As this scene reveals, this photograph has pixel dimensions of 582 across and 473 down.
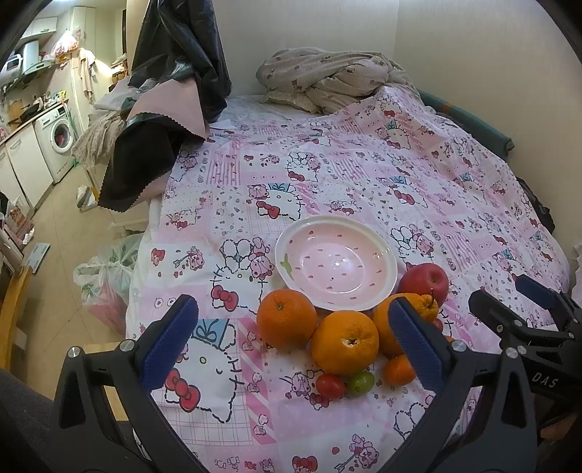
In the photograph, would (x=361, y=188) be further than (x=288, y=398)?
Yes

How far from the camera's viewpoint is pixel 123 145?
1.107 ft

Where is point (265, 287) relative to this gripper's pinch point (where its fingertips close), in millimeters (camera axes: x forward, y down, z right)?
(183, 43, -38)

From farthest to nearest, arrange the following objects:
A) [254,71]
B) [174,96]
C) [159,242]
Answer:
[254,71], [174,96], [159,242]

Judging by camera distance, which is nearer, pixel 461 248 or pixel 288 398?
pixel 288 398

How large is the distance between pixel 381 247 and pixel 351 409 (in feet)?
0.88

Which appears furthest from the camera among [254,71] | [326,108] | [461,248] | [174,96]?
[254,71]

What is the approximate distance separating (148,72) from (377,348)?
1.19 m

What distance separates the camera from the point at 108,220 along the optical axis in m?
0.82

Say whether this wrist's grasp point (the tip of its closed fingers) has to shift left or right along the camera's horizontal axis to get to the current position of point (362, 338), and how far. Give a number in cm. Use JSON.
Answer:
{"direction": "right", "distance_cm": 7.7}

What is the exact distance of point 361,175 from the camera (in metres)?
0.56

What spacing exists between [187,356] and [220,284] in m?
0.12

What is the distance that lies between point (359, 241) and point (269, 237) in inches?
6.50

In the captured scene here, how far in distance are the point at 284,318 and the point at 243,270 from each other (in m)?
0.14

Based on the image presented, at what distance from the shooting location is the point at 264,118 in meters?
0.90

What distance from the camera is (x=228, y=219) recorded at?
0.41 m

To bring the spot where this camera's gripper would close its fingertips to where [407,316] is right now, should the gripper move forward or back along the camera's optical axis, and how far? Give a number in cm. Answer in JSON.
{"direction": "back", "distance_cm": 4.2}

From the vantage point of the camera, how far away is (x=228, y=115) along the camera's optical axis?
3.007 ft

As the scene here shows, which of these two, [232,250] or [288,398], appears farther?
[232,250]

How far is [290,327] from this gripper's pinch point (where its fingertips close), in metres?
0.11

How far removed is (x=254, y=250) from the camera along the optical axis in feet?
1.20

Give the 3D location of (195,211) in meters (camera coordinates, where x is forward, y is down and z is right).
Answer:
(0.413, -0.043, -0.191)

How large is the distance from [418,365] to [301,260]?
0.30 meters

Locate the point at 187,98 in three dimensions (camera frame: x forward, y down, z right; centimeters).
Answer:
(53.1, -40.5, -31.4)

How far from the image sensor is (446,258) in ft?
1.24

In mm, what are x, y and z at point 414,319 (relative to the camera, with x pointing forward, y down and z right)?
(85, 39, 55)

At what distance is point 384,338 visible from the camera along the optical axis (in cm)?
23.4
